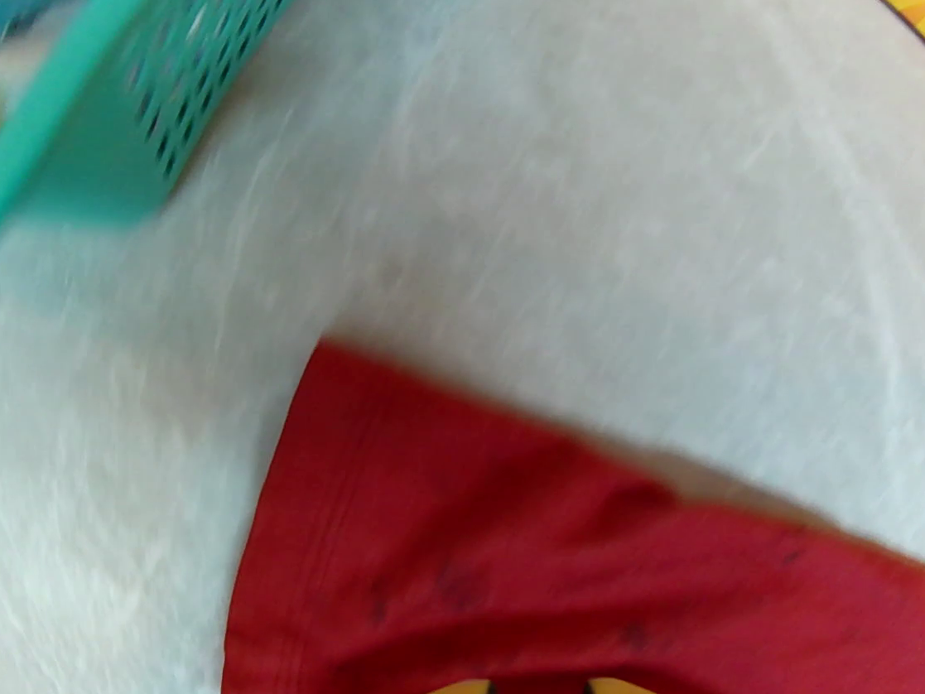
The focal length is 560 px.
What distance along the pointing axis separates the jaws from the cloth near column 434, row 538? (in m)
0.061 meters
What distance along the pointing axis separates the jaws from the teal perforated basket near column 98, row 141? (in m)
0.033 meters
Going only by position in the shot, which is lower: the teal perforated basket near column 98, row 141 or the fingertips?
The fingertips
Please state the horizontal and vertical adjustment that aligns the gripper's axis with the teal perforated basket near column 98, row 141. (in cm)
Left by 7.9 centimeters, up by 9.8 centimeters
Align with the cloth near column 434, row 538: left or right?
Left
